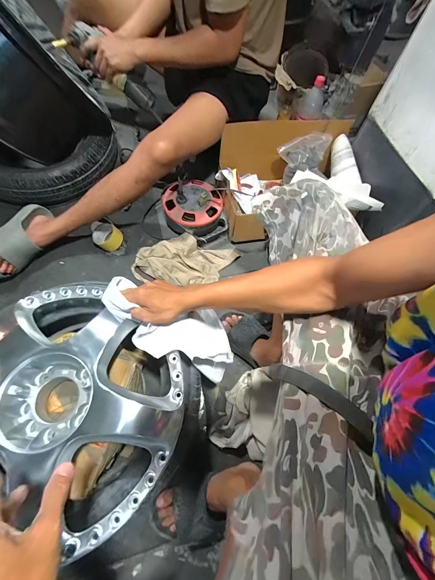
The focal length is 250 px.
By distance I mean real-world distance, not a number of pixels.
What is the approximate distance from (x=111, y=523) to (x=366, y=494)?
0.361m

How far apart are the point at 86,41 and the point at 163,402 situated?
94.2 cm

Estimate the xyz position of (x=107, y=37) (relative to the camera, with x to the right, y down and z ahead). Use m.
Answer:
(-0.300, -0.688, 0.685)

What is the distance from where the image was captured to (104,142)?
3.064 feet

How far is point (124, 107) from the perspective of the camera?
1.244 meters

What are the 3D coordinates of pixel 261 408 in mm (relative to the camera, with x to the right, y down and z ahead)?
(105, 281, 598)

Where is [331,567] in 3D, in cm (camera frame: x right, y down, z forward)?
(10.1, 24.7, 22.4)

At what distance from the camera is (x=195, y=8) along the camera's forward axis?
0.674m

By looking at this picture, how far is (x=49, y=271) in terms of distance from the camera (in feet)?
2.591

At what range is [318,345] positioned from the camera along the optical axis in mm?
377

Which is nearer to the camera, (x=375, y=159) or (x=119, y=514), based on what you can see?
(x=119, y=514)

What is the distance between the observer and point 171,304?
0.423 metres

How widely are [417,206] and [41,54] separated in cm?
100.6

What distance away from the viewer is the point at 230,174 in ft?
2.650

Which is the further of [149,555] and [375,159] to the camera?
[375,159]

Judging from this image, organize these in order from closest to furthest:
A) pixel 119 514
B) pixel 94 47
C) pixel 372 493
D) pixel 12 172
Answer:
pixel 372 493, pixel 119 514, pixel 94 47, pixel 12 172

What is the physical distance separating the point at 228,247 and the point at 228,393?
0.487m

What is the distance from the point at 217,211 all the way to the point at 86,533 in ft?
2.690

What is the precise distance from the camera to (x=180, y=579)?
52.2cm

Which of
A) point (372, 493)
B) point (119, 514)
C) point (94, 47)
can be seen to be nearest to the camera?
point (372, 493)

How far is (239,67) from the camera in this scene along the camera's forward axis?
2.469 ft

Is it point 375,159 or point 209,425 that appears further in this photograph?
point 375,159

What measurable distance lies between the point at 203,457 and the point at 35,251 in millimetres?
757
